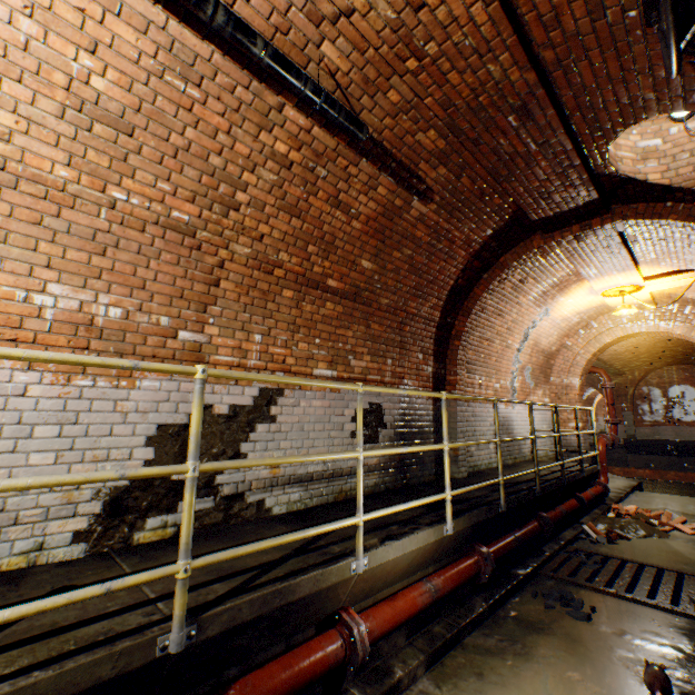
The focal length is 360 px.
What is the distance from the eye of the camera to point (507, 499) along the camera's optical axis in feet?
14.5

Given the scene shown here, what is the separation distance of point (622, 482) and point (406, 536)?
1109 cm

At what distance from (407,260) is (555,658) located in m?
4.41

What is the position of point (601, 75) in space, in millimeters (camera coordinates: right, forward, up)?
(2097, 2921, 2252)

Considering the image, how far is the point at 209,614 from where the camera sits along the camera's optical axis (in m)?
1.82

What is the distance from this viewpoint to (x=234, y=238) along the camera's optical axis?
3457 millimetres

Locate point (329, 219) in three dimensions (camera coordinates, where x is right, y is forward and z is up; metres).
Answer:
(-0.20, 3.97, 1.43)

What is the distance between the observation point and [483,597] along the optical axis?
3.72m

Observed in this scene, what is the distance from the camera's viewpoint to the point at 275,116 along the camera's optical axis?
10.0 feet

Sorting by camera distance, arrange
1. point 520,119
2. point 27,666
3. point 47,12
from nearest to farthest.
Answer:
point 27,666
point 47,12
point 520,119

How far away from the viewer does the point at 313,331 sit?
169 inches

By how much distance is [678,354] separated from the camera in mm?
16376

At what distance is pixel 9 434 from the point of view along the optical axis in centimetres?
239

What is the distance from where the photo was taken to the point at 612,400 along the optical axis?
10.1m

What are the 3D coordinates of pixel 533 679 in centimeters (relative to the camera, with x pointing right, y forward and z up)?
(143, 273, -256)

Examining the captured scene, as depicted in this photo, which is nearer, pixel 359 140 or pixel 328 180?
pixel 359 140

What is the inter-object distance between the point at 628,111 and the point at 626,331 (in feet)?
26.4

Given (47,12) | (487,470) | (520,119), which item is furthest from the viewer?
(487,470)

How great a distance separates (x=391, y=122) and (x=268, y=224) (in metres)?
1.55

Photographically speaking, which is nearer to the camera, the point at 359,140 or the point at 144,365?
the point at 144,365

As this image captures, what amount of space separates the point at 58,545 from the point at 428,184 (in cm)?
475

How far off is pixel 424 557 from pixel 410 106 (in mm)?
4197
